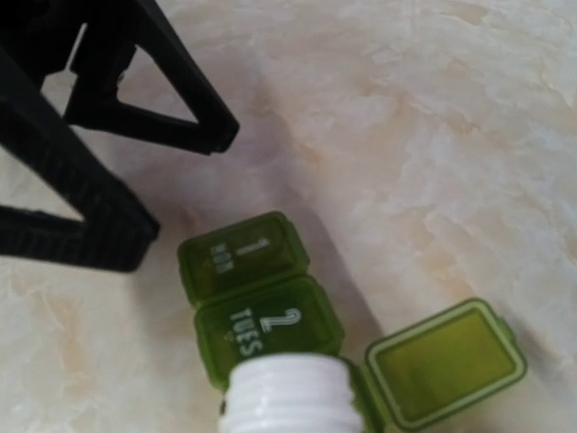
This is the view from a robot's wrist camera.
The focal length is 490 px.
Query: how far past the spot at pixel x=241, y=398 is the spot at pixel x=340, y=253, depth-wise
Report lengths in mm. No need to be exact.
Result: Approx. 95 mm
Query: distance from camera to the spot at pixel x=100, y=387? Report lengths in mm. No need to be exact.
Result: Approx. 161 mm
Query: Based on this photo, what's the distance between the spot at pixel x=340, y=253 and the spot at pixel x=100, y=387? Report lengths in mm. No need to be exact.
Result: Approx. 101 mm
Query: Distance of the spot at pixel x=402, y=118 from the lens? Report lengths in mm. No need to be exact.
Result: Approx. 233 mm
Query: Distance of the spot at pixel x=258, y=385 from the lens? Report lengths in mm. No need to be exact.
Result: Approx. 90 mm
Query: Find the distance between the spot at pixel x=239, y=141 and the camera. Report lengths in mm. No need to be exact.
Result: Approx. 238 mm
Query: What distance separates the spot at pixel x=176, y=397 from the camera? Report lengths in mm. No need to be exact.
Result: Approx. 156 mm
